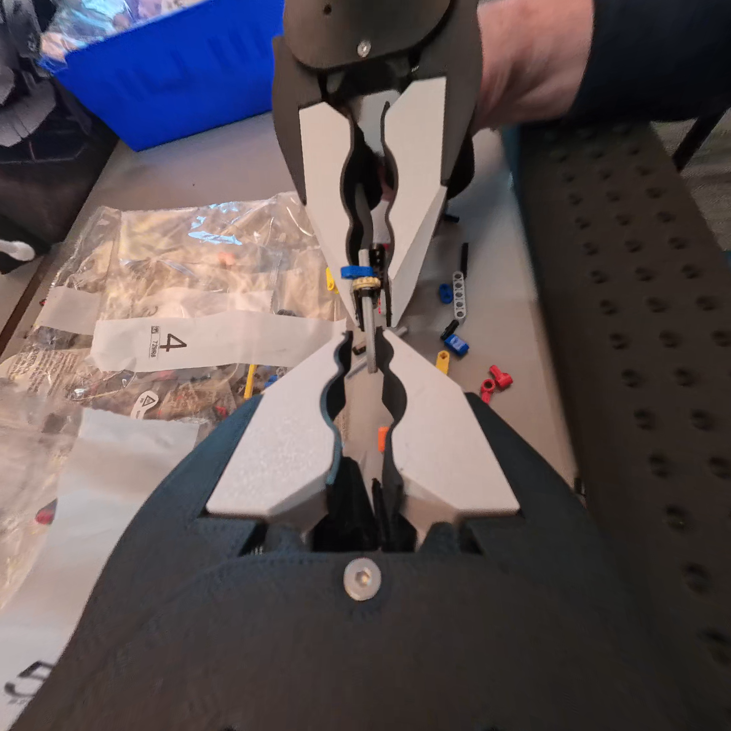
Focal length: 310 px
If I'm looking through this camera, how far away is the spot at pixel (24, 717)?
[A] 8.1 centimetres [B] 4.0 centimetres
B

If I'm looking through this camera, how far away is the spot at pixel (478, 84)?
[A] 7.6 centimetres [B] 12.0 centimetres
B

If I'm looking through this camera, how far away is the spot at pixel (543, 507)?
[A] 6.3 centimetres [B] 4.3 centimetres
A

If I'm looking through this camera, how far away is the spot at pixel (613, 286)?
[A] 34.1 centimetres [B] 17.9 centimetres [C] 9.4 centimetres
B

